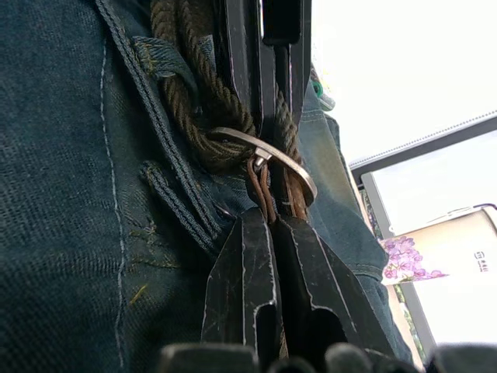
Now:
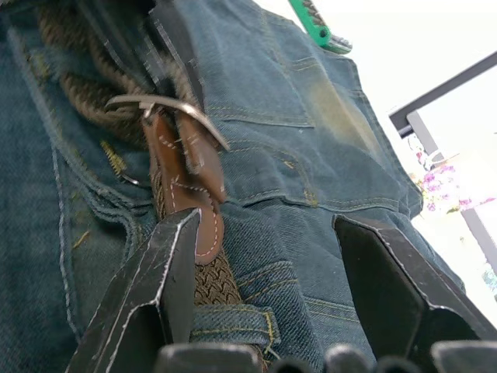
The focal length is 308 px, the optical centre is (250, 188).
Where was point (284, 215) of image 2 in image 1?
hidden
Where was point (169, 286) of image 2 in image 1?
on the gripper
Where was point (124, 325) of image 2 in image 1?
on the gripper
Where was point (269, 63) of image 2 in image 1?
hidden
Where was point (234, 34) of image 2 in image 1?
hidden
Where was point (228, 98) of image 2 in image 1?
hidden
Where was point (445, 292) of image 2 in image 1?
on the gripper
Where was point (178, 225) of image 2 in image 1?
on the gripper
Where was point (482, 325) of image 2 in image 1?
on the gripper
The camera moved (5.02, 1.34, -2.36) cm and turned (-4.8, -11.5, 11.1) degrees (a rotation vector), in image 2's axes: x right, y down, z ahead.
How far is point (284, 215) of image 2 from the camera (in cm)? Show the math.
In image 1: hidden, so can't triangulate
Estimated depth: about 18.7 cm
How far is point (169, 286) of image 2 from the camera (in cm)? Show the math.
In image 1: it moves with the camera, so can't triangulate
Estimated depth: about 6.5 cm
